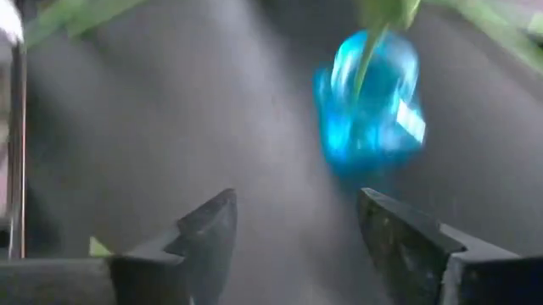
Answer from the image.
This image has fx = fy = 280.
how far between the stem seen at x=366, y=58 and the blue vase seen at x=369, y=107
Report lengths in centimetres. Straight line: 2.7 cm.
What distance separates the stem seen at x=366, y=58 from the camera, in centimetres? Its depth is about 15.6 cm.
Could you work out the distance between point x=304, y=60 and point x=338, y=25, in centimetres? Around 5.5 cm.
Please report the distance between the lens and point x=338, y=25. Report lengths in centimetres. Looks like 29.8 cm.
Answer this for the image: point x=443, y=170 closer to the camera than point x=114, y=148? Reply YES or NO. YES.
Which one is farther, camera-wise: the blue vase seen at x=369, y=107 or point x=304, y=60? That would be point x=304, y=60.
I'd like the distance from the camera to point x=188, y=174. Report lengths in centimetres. That's 28.7 cm.
